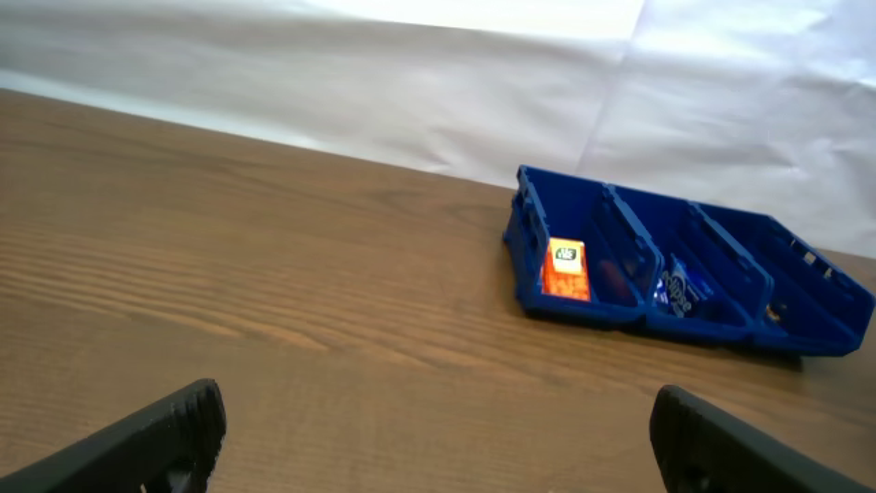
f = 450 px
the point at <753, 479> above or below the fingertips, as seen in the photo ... below
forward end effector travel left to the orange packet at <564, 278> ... 26.9 cm
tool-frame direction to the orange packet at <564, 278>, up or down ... down
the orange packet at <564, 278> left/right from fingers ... right by 10.1 cm
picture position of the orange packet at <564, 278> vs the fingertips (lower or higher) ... higher
